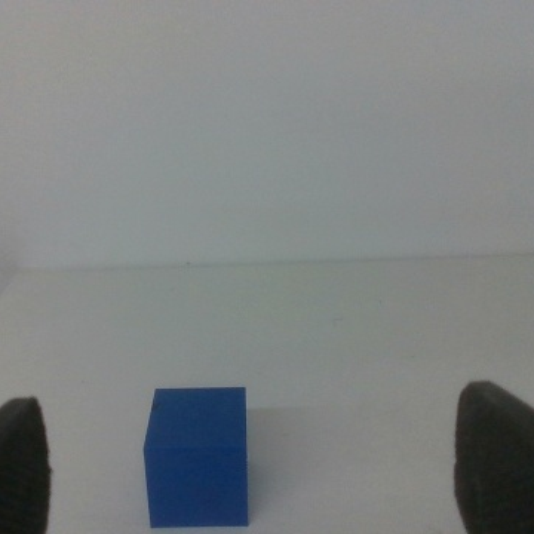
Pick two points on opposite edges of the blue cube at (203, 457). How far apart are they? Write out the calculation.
Physical size ~ 4.9 cm
Opposite edges: (144, 457), (246, 457)
Apparent size = 246 - 144 = 102 px
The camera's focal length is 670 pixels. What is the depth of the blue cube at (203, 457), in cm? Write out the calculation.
Depth = focal length * physical size / apparent size = 670 * 4.9 / 102 = 32.2 cm
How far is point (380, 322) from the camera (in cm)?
53.9
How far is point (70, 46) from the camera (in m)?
0.563
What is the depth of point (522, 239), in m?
0.648
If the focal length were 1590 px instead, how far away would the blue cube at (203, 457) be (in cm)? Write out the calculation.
Depth = focal length * physical size / apparent size = 1590 * 4.9 / 102 = 76.4 cm
